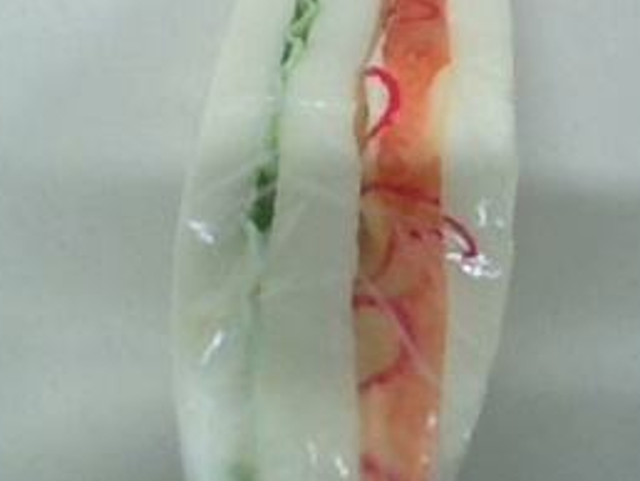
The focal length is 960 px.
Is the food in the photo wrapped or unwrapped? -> It is wrapped in clear plastic film.
Give me the range from the camera to the spot at column 638, row 21. Reply in plain English. -> Maybe 8.3in.
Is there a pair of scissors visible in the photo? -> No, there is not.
Along the viewing direction, how far away is the spot at column 561, row 353? Reply in plain English. -> Close to 9.0in.
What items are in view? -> A sandwich in clear plastic wrap is in view against a plain grey surface.
Estimate how far from the lens the spot at column 380, row 177 is. Reply in plain English. -> Depth: 5.2in.
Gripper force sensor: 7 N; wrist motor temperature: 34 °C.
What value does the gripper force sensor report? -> 7 N.
What depth does the camera see the wrapped sandwich at pixel column 353, row 261 at? Reply in plain English. -> Around 5.0in.
